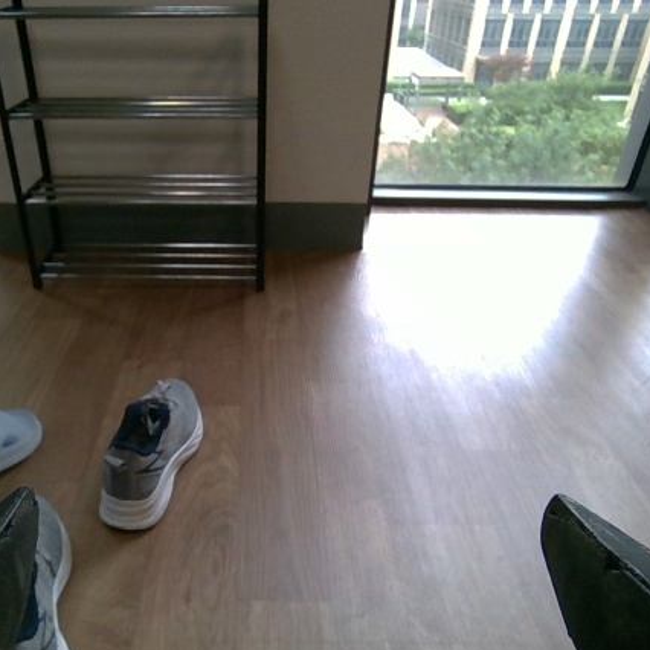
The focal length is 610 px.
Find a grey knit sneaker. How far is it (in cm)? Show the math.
Location: (160, 431)
Edge pixels: (114, 438), (178, 467)
Apparent size = sqrt((178 - 114)**2 + (467 - 438)**2) = 70 px
Real size ~ 8.8 cm
Distance = focal length * real size / apparent size = 610 * 8.8 / 70 = 76.7 cm
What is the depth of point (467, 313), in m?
1.204
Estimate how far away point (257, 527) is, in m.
0.737
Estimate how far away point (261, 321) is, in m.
1.163
